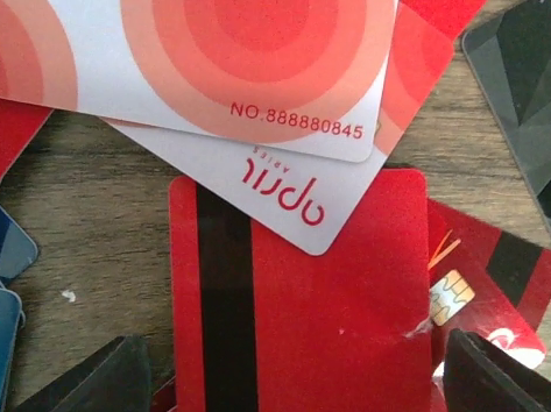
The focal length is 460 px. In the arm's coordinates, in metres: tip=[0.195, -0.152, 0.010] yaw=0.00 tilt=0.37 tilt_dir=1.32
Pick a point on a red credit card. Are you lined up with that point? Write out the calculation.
Red credit card: at (304, 348)
Going straight down, the gripper lands at: (297, 357)
Offset right in the image ≈ 0.001 m
Offset up in the image ≈ 0.002 m
Image right, in the arm's axes = (cos(yaw), sin(yaw)) = (cos(0.00), sin(0.00)) = (1.000, 0.000)
Image up, in the arm's axes = (-sin(yaw), cos(yaw)) = (0.000, 1.000)
Move = offset right · image right + offset up · image up = 0.001 · (1.000, 0.000) + 0.002 · (0.000, 1.000) = (0.001, 0.002) m
Goal = tip + move = (0.195, -0.152) + (0.001, 0.002) = (0.196, -0.150) m
Length of the move = √(0.001² + 0.002²) = 0.002 m
Lined up (within 0.02 m)? 0.002 < 0.02, so yes
